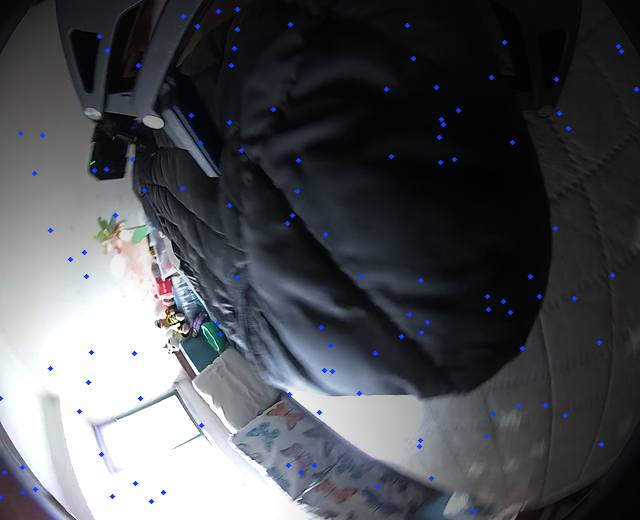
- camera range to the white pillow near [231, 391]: 1.56 metres.
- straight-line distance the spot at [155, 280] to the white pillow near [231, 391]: 1.16 metres.
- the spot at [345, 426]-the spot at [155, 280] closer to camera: The spot at [345, 426].
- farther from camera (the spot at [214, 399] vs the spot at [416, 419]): The spot at [214, 399].
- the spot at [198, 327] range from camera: 2.12 metres.
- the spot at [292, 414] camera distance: 1.38 metres.
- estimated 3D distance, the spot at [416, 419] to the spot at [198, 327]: 2.40 metres.
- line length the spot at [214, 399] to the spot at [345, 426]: 1.72 metres.
